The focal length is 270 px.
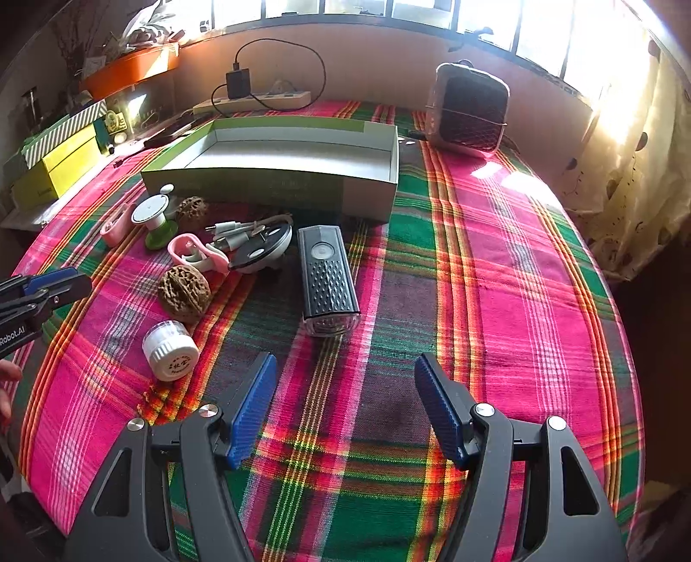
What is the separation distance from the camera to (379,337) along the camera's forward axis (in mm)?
140

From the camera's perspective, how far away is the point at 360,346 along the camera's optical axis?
0.137m

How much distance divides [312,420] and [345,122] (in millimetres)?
297

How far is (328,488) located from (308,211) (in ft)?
0.605

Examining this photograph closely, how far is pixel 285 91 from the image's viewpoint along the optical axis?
43.3 cm

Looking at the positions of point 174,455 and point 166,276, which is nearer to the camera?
point 174,455

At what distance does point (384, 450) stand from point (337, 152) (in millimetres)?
286

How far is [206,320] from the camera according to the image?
13.9 cm

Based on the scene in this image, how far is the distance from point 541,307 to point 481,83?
0.950ft

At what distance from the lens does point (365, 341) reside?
0.454 ft

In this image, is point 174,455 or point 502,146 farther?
point 502,146

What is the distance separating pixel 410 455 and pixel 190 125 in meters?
0.544

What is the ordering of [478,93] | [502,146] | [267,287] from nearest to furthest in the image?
[267,287]
[478,93]
[502,146]

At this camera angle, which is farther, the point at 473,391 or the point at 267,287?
the point at 267,287

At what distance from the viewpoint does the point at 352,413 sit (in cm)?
11.5

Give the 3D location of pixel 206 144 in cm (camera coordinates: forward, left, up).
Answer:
(27.6, 17.9, 19.1)

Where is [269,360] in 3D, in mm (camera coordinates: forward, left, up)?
(104, 31, -29)

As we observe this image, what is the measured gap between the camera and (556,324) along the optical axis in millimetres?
150

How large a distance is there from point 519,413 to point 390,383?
0.078 metres

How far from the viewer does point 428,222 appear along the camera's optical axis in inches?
8.10

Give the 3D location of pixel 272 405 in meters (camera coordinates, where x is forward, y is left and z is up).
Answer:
(0.114, 0.033, -0.054)

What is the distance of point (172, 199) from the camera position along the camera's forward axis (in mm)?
184

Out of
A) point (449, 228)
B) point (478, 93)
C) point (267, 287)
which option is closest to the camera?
point (267, 287)
